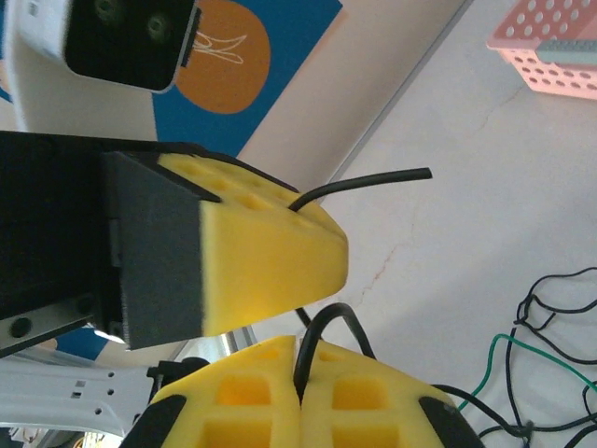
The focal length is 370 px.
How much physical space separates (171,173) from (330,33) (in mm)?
588

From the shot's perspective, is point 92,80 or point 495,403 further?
point 495,403

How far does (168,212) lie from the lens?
0.306ft

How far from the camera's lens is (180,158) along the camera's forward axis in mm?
119

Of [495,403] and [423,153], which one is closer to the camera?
[495,403]

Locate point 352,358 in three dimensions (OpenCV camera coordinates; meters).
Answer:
(0.012, 0.029, 0.078)

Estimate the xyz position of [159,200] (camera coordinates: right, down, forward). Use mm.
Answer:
(-36, -6, 95)

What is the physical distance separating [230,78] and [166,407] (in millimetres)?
580

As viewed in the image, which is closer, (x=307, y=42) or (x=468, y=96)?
(x=468, y=96)

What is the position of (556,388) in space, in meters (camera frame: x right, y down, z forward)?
(0.177, 0.112, 0.248)

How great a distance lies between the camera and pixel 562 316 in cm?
26.6

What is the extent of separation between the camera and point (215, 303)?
89mm

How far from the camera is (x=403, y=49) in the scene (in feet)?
2.13

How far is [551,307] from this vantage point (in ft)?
0.90

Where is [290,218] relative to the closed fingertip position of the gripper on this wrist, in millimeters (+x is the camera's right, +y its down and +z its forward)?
(-3, -35, 3)

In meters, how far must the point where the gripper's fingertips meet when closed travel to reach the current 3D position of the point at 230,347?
0.53

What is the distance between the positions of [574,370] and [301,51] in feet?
1.79

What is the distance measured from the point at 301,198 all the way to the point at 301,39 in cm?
55.7

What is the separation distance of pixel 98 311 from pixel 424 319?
0.30 metres

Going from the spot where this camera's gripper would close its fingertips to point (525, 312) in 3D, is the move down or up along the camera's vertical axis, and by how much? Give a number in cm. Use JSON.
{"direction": "down", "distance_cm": 3.5}

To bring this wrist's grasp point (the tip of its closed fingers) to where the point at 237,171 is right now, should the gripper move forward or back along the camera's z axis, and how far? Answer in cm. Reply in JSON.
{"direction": "forward", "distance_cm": 3.3}

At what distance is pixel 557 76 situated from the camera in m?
0.32

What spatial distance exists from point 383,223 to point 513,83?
0.700 feet

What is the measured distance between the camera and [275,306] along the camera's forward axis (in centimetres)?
9.3

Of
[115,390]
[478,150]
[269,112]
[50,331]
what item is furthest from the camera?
[269,112]

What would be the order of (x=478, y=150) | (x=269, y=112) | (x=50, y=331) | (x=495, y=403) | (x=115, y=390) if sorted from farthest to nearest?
1. (x=269, y=112)
2. (x=478, y=150)
3. (x=115, y=390)
4. (x=495, y=403)
5. (x=50, y=331)

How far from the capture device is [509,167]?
36.0cm
